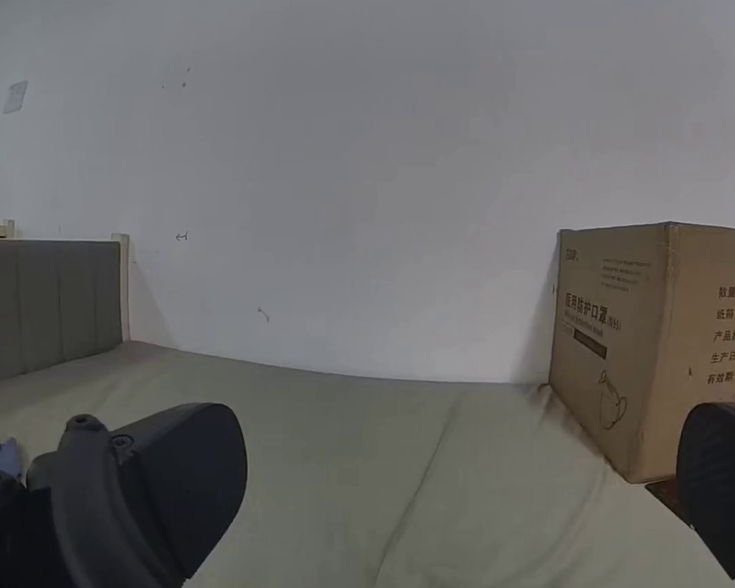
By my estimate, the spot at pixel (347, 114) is 45.4in from the camera.
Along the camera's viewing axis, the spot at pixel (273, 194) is 48.0in out.
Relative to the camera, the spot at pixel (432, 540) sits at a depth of 19.9in.
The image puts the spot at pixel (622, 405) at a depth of 25.4in.
